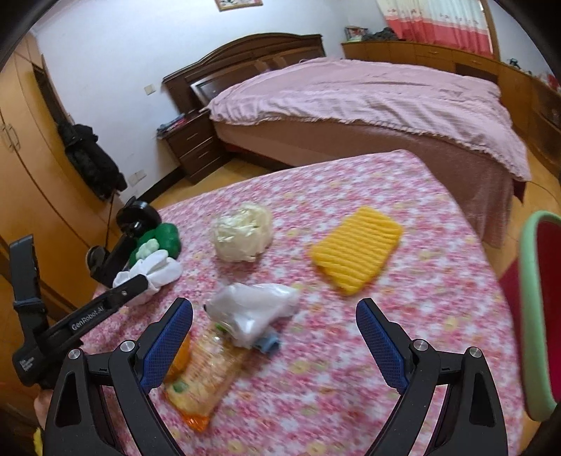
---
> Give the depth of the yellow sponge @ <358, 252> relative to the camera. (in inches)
approximately 6.7 inches
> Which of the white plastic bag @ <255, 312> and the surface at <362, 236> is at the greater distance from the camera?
the surface at <362, 236>
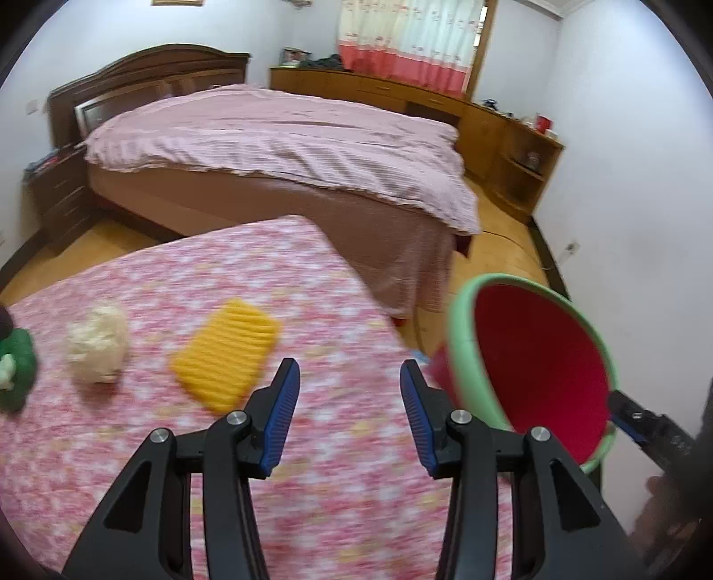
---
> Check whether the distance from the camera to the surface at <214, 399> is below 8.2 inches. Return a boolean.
true
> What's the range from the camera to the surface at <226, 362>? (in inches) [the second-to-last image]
approximately 5.6 inches
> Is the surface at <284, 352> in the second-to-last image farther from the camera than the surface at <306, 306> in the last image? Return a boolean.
false
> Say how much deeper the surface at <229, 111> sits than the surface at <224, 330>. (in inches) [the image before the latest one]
approximately 45.3 inches
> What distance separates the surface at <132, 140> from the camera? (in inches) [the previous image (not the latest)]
approximately 58.0 inches
